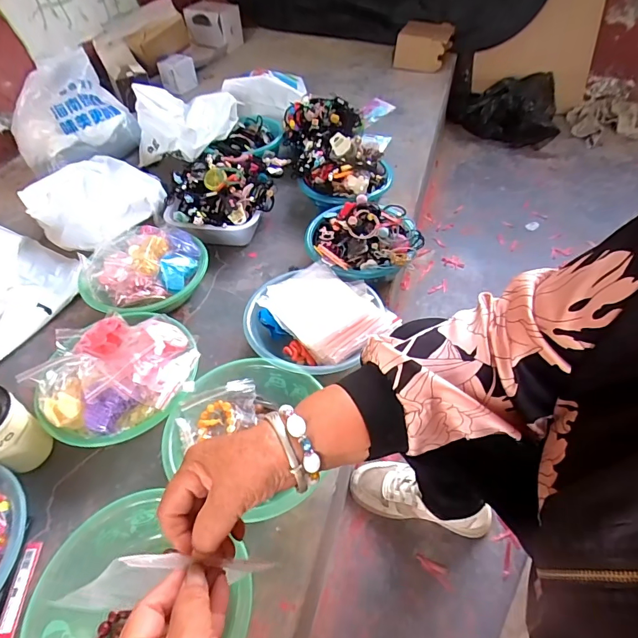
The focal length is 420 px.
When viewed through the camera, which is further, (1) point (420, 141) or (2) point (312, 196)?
(1) point (420, 141)

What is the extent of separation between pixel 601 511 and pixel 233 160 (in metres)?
0.933

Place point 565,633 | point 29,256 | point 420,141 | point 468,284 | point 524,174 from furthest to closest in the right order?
1. point 524,174
2. point 420,141
3. point 468,284
4. point 29,256
5. point 565,633

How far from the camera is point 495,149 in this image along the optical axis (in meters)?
1.566

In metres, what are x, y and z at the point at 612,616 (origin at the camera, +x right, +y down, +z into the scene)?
(0.145, 0.147, 0.206)

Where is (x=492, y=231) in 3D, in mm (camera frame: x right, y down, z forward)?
(523, -265, 1255)

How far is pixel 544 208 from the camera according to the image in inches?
51.64

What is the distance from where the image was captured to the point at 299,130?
110.8cm

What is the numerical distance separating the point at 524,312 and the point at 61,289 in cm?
88.1

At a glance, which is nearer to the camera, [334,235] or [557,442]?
[557,442]

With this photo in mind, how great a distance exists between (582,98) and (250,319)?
182.5cm

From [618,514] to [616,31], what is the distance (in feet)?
6.742

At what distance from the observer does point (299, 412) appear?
0.311 m

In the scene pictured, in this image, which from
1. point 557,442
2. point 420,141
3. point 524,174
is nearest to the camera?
point 557,442

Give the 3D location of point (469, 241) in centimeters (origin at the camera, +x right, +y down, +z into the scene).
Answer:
(44.4, -22.8, 122.7)

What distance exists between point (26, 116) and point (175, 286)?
0.767 meters

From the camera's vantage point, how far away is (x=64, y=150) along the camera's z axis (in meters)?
1.109

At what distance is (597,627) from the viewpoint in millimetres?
212

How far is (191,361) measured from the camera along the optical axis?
0.658 m

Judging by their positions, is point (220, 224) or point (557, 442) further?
point (220, 224)

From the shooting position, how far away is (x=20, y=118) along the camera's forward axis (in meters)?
1.104

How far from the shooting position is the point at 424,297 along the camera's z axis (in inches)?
42.55

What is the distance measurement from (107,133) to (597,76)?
1.887m
